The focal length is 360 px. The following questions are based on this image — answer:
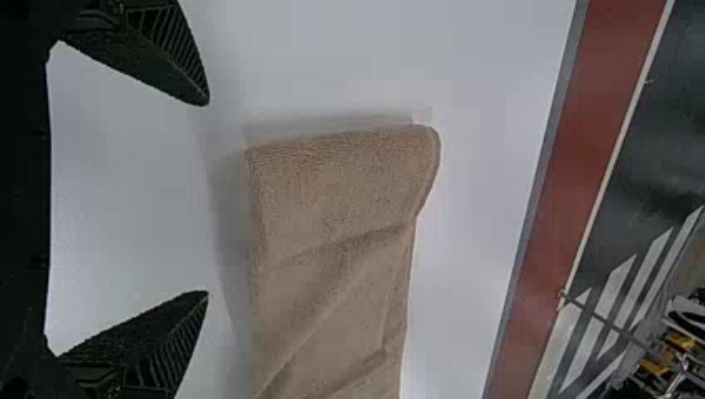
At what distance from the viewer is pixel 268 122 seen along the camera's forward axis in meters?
0.257

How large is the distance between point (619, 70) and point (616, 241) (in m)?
1.915

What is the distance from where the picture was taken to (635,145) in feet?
8.827

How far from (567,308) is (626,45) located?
237.8cm

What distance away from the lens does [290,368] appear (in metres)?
0.345

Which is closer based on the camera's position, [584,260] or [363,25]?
[363,25]

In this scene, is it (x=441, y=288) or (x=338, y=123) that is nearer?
(x=338, y=123)

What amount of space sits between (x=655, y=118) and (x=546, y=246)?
1.310 metres

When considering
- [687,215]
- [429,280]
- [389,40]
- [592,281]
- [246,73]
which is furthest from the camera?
[687,215]

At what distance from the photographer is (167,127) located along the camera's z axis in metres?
0.223

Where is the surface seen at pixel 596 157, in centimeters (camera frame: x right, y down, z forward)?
(165.0, -27.8, 242.2)

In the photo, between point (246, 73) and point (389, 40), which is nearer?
point (246, 73)

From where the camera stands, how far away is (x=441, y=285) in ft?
1.543

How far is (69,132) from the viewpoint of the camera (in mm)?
197

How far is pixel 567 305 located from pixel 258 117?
3880 mm

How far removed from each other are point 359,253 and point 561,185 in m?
2.409

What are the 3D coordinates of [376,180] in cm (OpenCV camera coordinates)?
(2.0, -1.5, 30.1)

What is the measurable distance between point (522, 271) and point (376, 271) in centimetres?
253.0

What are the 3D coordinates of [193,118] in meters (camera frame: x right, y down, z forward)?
(-0.102, -0.051, 0.230)

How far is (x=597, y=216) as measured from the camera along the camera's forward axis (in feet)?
9.382

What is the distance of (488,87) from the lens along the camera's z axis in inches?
14.27

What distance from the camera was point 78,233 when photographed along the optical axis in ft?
0.724

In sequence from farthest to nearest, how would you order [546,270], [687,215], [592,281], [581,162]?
[687,215] > [592,281] > [546,270] > [581,162]
